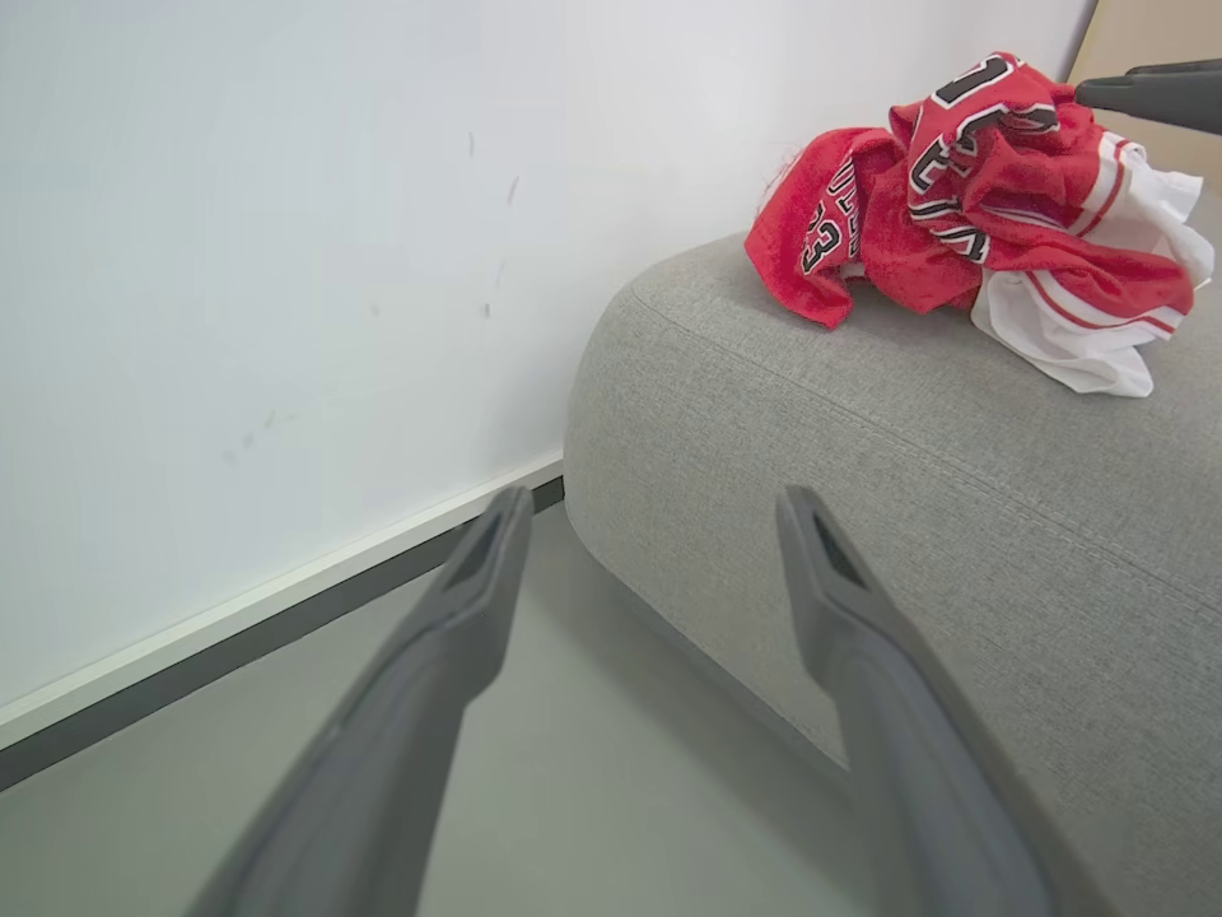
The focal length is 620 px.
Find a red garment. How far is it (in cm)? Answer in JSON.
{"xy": [961, 192], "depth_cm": 31.9}
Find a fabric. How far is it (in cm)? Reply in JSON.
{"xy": [1165, 562], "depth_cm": 27.2}
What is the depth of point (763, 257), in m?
0.38
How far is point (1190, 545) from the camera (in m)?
0.27
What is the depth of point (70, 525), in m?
0.37
